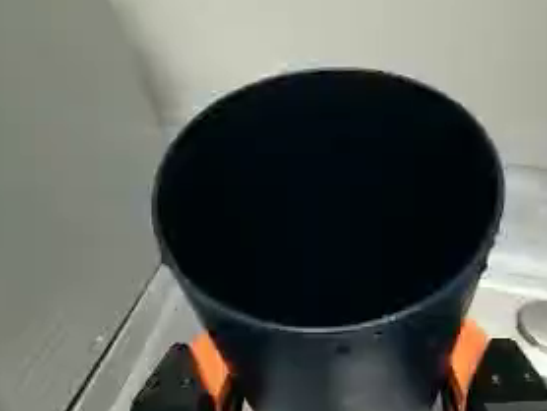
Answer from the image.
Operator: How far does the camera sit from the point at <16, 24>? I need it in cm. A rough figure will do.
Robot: It's about 31 centimeters away.
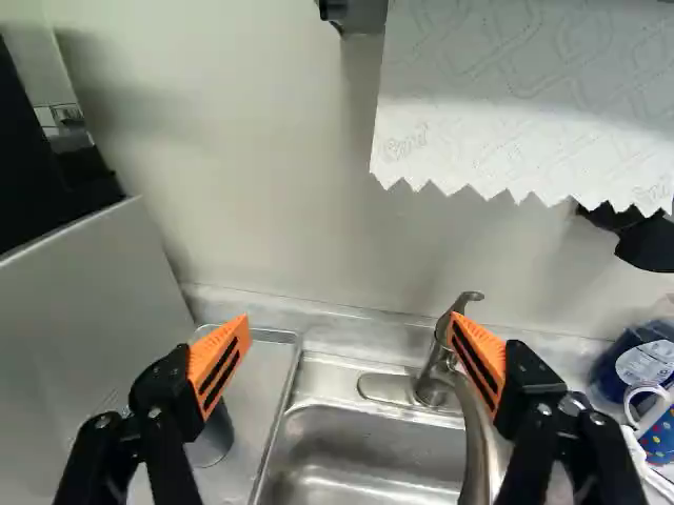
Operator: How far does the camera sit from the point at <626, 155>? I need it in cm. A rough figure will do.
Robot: It's about 15 centimeters away.
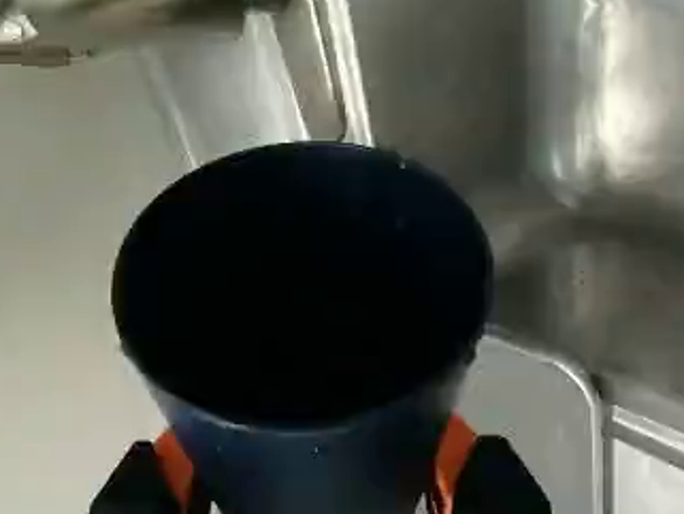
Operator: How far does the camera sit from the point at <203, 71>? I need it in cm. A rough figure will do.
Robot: It's about 45 centimeters away.
